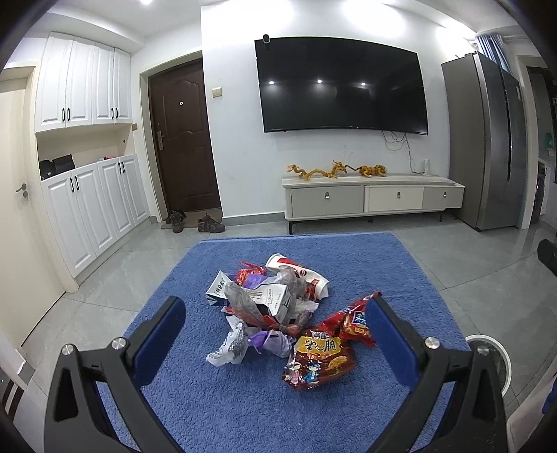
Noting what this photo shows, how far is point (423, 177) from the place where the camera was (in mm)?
1616

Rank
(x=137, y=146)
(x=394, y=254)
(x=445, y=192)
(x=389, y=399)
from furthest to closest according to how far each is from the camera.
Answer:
(x=137, y=146), (x=445, y=192), (x=394, y=254), (x=389, y=399)

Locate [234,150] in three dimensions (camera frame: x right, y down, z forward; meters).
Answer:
(-0.358, -0.732, 1.737)

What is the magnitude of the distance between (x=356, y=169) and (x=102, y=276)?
237.4 cm

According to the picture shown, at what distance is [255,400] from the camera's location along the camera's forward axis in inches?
8.13

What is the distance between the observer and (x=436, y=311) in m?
0.28

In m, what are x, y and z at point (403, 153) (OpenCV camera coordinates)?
(1.201, -0.770, 1.648)

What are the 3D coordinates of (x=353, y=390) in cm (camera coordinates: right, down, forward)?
(9.7, 19.5, 20.2)

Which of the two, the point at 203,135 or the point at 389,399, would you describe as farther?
the point at 203,135

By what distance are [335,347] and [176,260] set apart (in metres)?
1.56

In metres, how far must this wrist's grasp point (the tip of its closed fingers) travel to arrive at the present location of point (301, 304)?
0.22

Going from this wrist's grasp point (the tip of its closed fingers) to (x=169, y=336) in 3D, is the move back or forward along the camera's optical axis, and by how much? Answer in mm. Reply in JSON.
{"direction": "back", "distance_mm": 46}

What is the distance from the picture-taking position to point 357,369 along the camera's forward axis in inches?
9.06

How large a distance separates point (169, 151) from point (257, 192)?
1.44 meters

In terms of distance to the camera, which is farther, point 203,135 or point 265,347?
point 203,135

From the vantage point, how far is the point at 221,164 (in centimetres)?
179.9

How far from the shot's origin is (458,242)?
4.150 ft

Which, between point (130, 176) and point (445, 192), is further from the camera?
point (130, 176)

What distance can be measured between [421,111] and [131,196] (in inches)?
125.48

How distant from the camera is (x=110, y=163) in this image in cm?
165.5

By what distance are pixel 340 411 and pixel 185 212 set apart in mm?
2812

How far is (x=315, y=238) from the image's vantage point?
58.8 cm

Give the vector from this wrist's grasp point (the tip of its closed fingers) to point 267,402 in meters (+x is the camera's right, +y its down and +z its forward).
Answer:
(-0.010, 0.170, 0.073)

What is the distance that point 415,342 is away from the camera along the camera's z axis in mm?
65

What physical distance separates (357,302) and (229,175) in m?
1.76

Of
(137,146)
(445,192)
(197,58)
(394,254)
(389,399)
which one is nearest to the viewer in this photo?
(389,399)

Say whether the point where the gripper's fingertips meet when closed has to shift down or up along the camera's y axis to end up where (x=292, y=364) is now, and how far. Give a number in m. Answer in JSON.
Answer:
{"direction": "down", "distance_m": 0.136}
